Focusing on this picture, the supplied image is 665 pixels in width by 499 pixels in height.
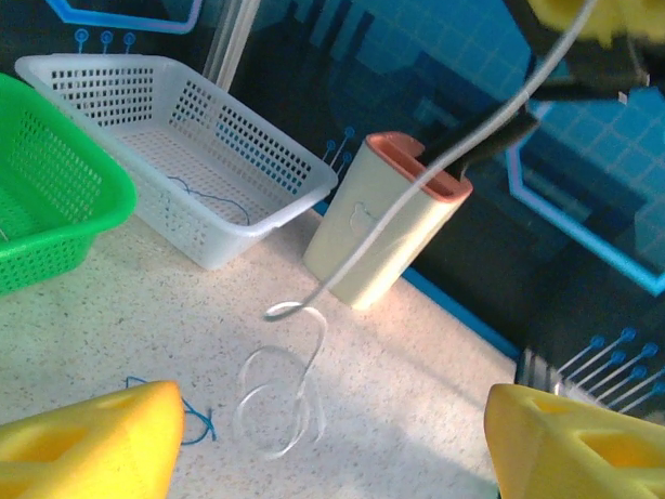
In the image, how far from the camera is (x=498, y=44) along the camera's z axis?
58.3 cm

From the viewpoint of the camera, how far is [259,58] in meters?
0.749

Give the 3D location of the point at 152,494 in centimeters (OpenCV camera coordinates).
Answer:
(-3.5, 4.7, 8.0)

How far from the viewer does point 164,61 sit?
64.3 cm

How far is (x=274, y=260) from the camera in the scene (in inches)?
23.05

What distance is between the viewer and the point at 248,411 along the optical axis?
1.312 feet

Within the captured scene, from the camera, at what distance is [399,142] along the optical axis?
1.819 feet

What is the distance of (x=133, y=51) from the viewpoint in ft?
2.021

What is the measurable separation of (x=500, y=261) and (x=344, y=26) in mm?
450

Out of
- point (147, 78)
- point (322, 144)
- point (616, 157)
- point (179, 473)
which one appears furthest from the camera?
point (322, 144)

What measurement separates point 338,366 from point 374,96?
0.433m

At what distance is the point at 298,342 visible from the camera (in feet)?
1.621

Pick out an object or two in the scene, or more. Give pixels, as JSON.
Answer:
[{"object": "blue-grey cord", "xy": [213, 197]}, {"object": "whitish cable", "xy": [323, 330]}]

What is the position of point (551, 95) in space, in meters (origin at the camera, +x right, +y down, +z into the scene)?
(0.078, -0.055, 0.150)

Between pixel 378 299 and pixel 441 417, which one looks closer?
pixel 441 417

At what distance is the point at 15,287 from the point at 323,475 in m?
0.323

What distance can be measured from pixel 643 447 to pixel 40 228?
51.8 centimetres

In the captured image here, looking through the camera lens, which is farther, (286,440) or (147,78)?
(147,78)
